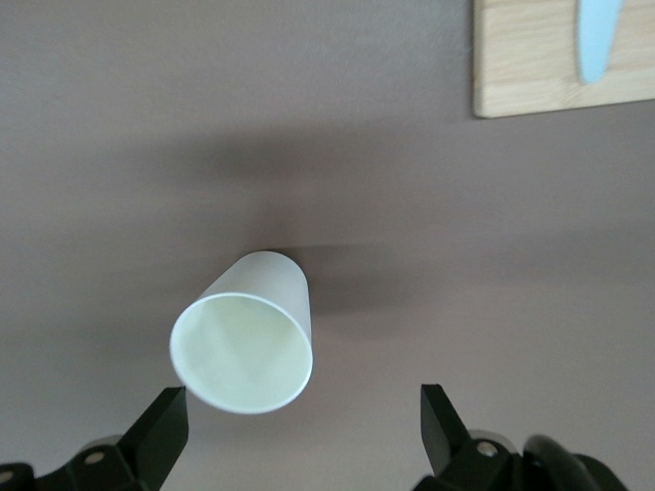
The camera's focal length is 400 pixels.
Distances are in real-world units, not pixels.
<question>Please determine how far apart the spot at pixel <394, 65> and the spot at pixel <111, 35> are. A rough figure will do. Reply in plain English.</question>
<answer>Straight-line distance, the spot at pixel <394, 65> to the spot at pixel <111, 35>: 16 cm.</answer>
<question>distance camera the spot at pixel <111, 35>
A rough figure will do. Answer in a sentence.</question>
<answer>The spot at pixel <111, 35> has a depth from the camera of 22 cm.</answer>
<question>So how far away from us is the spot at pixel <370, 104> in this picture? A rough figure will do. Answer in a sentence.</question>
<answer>The distance between the lens and the spot at pixel <370, 104> is 23 cm.</answer>
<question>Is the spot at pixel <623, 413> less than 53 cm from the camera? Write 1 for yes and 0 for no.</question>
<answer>1</answer>
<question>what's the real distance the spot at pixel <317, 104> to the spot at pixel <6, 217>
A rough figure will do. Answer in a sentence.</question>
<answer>In the real scene, the spot at pixel <317, 104> and the spot at pixel <6, 217> are separated by 23 cm, point to point.</answer>
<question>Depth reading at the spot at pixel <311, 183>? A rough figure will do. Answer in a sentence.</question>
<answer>Seen from the camera, the spot at pixel <311, 183> lies at a depth of 25 cm.</answer>
